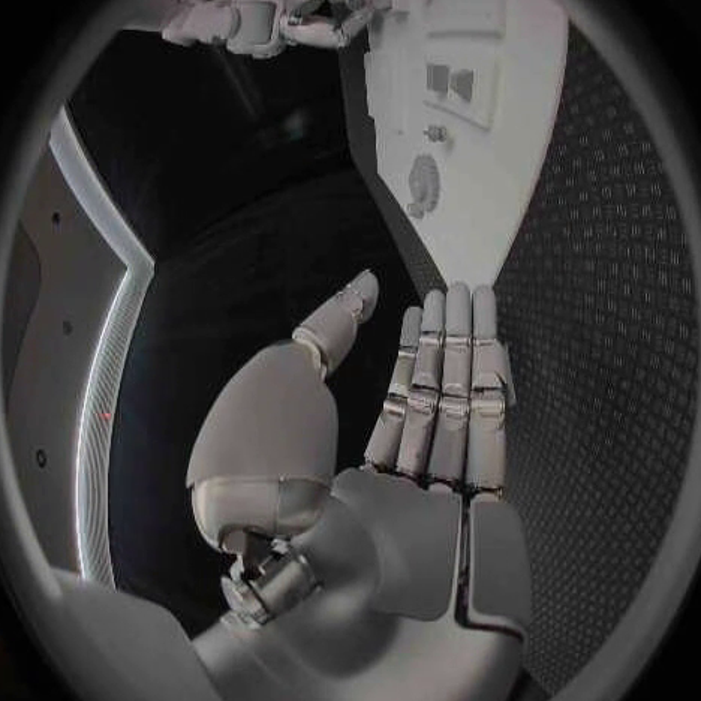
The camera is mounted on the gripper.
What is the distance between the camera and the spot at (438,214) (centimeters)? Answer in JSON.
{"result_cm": 23.1}
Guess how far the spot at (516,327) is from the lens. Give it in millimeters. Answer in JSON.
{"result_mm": 152}
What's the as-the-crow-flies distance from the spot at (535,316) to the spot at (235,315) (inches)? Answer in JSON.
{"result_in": 35.7}
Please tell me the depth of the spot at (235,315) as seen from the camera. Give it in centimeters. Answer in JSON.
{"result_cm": 77.6}
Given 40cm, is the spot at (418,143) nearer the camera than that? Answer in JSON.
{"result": true}
